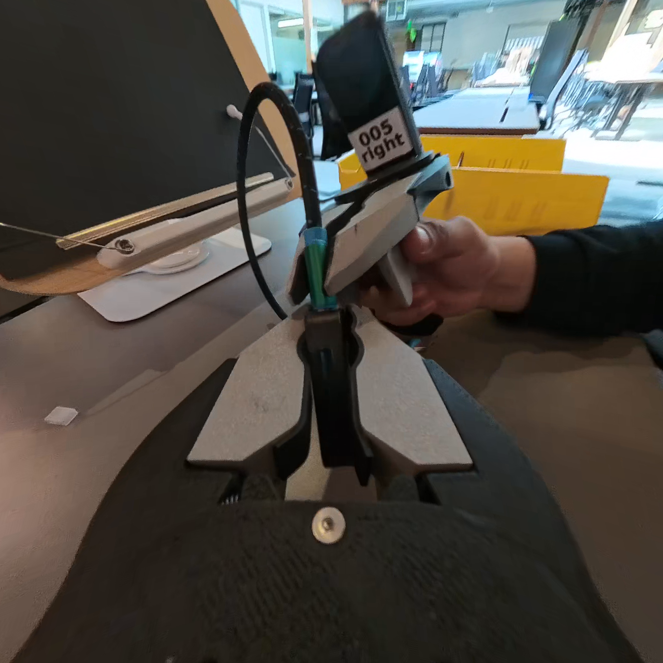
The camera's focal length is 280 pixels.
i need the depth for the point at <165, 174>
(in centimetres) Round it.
Depth: 25 centimetres.
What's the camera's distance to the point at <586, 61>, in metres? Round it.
That's 4.68 metres.
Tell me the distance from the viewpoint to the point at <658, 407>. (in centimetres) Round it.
Somewhere near 20 centimetres.
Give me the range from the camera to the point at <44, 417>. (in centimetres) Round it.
Close to 21 centimetres.
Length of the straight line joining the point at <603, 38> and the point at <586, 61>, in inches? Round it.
About 14 inches.
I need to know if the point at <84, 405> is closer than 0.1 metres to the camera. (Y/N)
N
